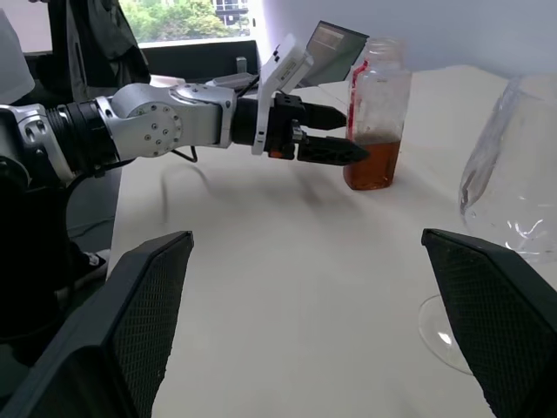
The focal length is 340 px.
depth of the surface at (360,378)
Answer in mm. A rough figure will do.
The scene depth at the surface at (360,378) is 239 millimetres.
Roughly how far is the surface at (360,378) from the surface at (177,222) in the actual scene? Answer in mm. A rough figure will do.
The Euclidean distance from the surface at (360,378) to the surface at (177,222) measures 257 millimetres.
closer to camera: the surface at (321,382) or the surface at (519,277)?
The nearer to the camera, of the surface at (321,382) and the surface at (519,277), is the surface at (519,277).
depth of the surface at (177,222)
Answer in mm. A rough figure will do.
Looking through the camera, the surface at (177,222) is about 399 millimetres away.
